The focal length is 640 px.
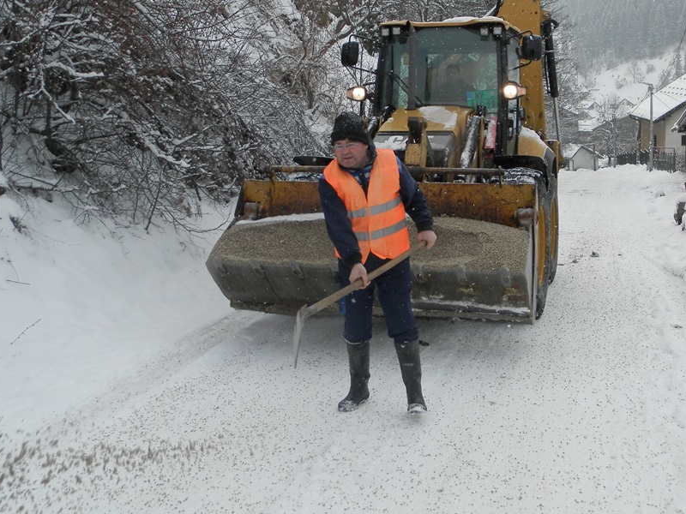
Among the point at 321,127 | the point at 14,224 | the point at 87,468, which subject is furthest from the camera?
the point at 321,127

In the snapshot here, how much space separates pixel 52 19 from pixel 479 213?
3963mm

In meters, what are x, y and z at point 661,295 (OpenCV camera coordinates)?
(2.91, 0.35, 5.79)

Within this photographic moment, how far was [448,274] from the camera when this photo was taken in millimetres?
4119

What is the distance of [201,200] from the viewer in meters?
8.41

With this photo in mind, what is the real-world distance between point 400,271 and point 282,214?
1.72 meters

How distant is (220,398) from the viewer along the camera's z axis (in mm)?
3897

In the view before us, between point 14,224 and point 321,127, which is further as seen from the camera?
point 321,127

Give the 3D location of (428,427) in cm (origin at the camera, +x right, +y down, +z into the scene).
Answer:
(46, 92, 343)

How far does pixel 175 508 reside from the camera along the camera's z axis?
2.79 m

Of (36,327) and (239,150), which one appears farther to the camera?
(239,150)

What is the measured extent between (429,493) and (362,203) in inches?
59.3

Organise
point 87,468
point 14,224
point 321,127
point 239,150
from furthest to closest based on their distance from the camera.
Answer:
1. point 321,127
2. point 239,150
3. point 14,224
4. point 87,468

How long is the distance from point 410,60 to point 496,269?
2.66 m

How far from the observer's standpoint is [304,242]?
4.59 m

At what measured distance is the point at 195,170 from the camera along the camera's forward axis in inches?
292

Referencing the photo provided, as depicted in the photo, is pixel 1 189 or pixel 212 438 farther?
pixel 1 189

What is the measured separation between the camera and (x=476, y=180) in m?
5.04

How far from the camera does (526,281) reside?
4018 mm

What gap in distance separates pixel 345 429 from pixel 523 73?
210 inches

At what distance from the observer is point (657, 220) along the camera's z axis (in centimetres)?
1073

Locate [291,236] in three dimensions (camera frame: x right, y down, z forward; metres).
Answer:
(-0.38, -0.15, 4.67)

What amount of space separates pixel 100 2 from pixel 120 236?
221cm
